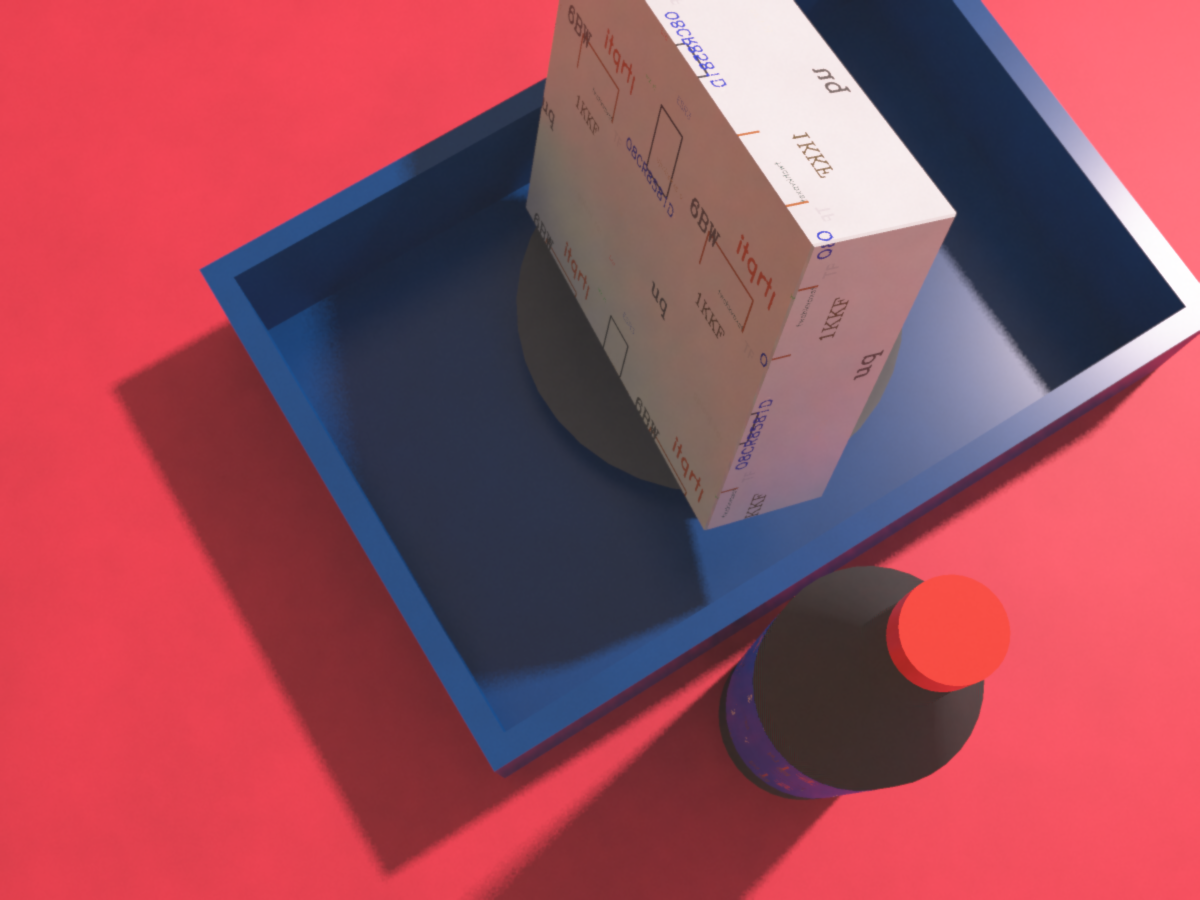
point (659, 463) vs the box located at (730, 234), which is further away Point (659, 463).
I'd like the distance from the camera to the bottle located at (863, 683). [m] 0.450 metres.
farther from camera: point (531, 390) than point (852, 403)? Yes.
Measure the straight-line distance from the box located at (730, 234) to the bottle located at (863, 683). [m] 0.173 metres.
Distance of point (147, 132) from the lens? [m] 0.757 metres.
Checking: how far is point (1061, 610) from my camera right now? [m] 0.697 metres.
